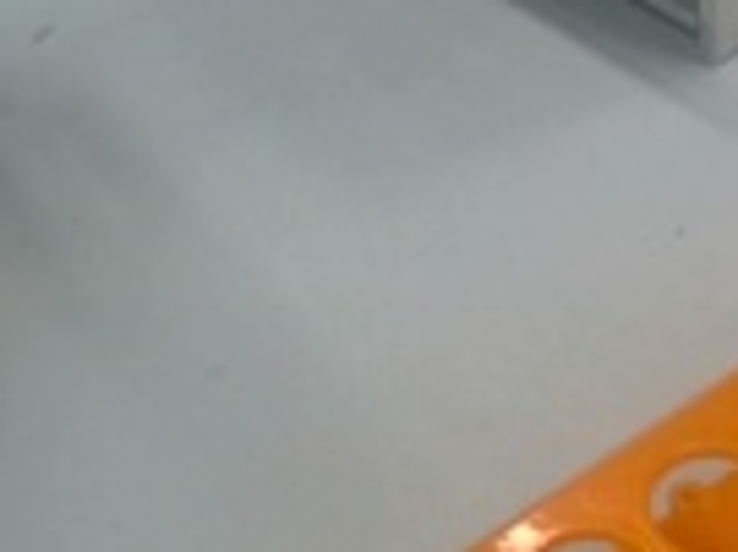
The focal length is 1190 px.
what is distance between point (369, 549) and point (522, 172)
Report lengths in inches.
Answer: 5
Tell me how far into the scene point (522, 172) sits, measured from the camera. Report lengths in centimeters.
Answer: 30
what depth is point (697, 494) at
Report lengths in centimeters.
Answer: 17
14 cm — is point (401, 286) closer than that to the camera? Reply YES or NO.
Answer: NO
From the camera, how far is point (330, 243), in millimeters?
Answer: 299
